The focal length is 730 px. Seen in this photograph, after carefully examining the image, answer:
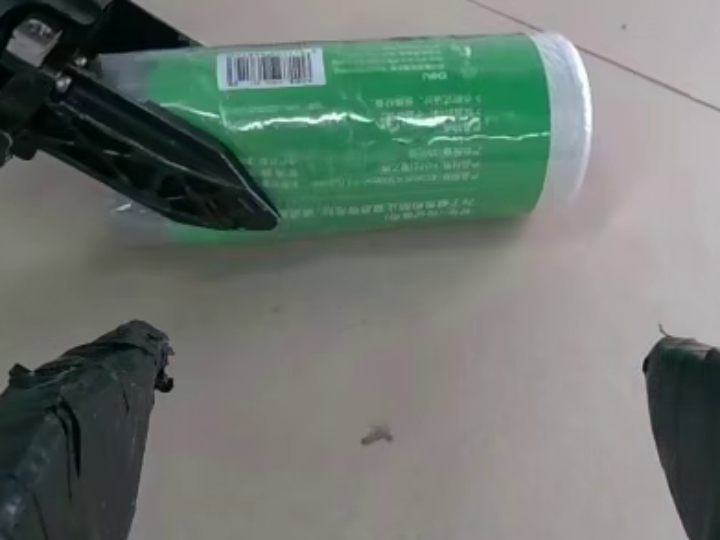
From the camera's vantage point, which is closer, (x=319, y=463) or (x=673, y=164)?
(x=319, y=463)

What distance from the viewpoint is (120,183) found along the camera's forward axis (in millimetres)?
199

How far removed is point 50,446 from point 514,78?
184mm

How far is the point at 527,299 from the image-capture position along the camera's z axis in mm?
217

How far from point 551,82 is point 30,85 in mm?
145

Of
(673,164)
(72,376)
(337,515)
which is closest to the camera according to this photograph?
(72,376)

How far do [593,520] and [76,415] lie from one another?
0.14m

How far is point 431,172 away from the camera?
22.1 cm

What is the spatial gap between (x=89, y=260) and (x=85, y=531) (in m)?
0.16

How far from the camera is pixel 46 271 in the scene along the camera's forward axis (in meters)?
0.22

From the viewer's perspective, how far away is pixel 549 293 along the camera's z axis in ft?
0.72

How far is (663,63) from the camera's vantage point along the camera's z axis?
302 mm

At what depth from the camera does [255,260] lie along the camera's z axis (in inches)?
8.81

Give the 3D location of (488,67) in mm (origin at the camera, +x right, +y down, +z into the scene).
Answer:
(37, -59, 217)

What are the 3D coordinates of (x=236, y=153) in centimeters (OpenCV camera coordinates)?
(-3.5, -3.3, 20.6)

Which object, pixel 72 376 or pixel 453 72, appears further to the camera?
pixel 453 72

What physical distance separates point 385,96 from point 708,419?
145mm

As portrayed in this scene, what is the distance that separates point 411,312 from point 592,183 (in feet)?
0.28

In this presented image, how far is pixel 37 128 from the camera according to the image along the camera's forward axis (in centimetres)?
18.8

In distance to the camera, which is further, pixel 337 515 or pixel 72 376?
pixel 337 515

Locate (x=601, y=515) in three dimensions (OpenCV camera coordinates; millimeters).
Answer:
(57, 58, 172)

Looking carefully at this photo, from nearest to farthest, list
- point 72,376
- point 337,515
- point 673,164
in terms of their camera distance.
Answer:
point 72,376, point 337,515, point 673,164

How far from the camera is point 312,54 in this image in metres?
0.21
